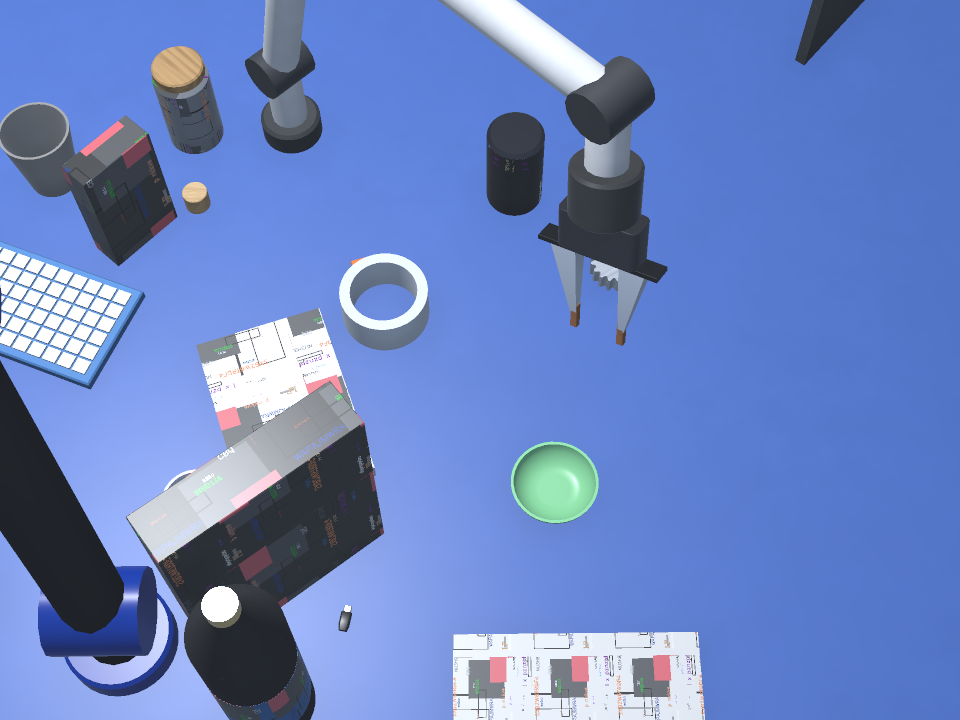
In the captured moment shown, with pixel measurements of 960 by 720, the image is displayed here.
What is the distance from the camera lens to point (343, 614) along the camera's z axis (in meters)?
1.449

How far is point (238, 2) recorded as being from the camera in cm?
184.2

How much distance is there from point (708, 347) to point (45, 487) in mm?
791

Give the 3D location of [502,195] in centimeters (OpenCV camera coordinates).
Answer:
(2.6, -19.2, 164.8)

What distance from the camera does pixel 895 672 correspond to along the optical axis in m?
1.425

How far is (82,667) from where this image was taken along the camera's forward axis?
1396mm

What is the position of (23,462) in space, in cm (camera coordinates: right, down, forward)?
(-34.0, 7.6, 104.9)

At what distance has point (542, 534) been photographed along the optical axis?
149.6 cm

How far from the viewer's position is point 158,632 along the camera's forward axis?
141.2 centimetres

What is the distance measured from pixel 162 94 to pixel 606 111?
62.8cm

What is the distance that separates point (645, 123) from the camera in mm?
1748

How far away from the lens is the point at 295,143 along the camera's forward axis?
1.707m

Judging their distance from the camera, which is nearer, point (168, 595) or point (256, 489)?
point (256, 489)

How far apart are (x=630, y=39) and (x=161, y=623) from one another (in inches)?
36.86

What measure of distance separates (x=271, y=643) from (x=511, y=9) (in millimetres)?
590

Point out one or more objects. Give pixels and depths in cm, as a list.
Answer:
- bowl (554,482): 152.0 cm
- can (515,163): 158.6 cm

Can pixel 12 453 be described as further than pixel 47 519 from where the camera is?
No
